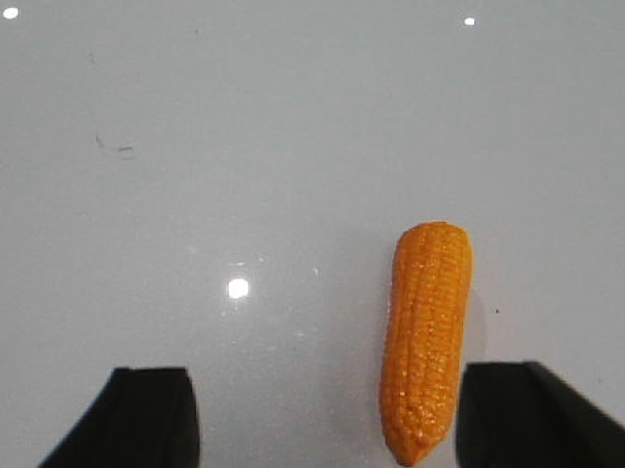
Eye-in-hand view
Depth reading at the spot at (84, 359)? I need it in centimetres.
Roughly 38.8 cm from the viewpoint.
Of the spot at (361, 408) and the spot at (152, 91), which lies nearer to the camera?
The spot at (361, 408) is closest.
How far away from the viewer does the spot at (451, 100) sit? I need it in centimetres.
Around 49.6 cm.
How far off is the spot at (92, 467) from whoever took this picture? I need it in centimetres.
Looks like 8.8 cm.
